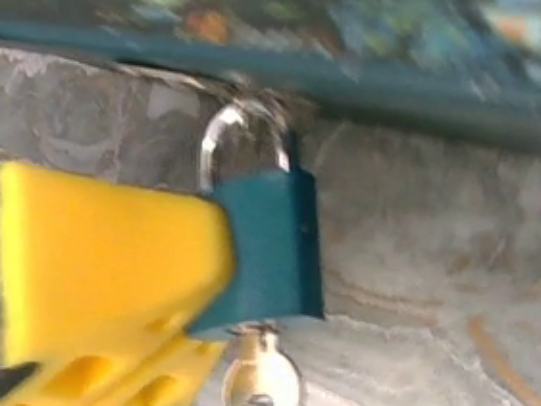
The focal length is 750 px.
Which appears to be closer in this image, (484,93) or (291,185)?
(484,93)

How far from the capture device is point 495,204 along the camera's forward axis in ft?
0.48

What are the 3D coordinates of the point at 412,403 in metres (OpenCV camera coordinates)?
(0.028, 0.039, 0.153)

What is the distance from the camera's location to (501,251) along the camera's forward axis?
14.5 centimetres

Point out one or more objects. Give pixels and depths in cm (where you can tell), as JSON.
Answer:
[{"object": "small blue padlock", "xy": [264, 243], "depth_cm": 11.9}, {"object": "tiny silvery key", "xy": [253, 383]}]

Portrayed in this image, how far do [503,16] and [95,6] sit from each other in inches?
2.47

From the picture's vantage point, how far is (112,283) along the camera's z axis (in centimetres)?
10.8

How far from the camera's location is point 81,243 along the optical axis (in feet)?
0.35

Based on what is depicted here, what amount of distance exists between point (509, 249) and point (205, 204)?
60mm

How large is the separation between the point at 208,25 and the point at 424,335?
0.281ft

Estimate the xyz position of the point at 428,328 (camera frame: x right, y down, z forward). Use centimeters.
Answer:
(3.1, 2.5, 15.3)

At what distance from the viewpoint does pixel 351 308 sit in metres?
0.17

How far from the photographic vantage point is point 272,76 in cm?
8.7

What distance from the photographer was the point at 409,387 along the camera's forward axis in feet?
0.51

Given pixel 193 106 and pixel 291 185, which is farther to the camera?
pixel 193 106

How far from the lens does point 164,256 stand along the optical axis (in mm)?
113

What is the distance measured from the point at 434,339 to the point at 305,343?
0.103ft

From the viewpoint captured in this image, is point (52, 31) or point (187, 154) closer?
point (52, 31)
